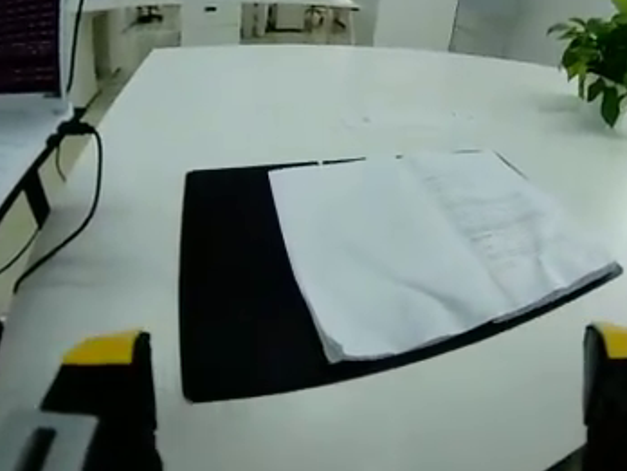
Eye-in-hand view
How much distance separates the camera from the surface at (408, 457)?
(1) 5.6 cm
(2) 23.3 cm
(3) 9.0 cm
(4) 14.5 cm
2
Please tell me the depth of the surface at (110, 354) as seen from the camera.
(1) 9.2 cm
(2) 4.9 cm
1
Of the surface at (427, 370) and the surface at (395, 2), which lies nearer to the camera?
(1) the surface at (427, 370)
(2) the surface at (395, 2)
1
Which is further into the scene, the surface at (415, 208) or the surface at (462, 287)?
(1) the surface at (462, 287)
(2) the surface at (415, 208)
2
depth of the surface at (150, 244)
(1) 38.3 cm
(2) 25.7 cm
1
Find the distance between the surface at (462, 287) and the surface at (427, 370).
(1) 9.8 cm
(2) 63.7 cm
(3) 34.2 cm
(4) 18.3 cm
1
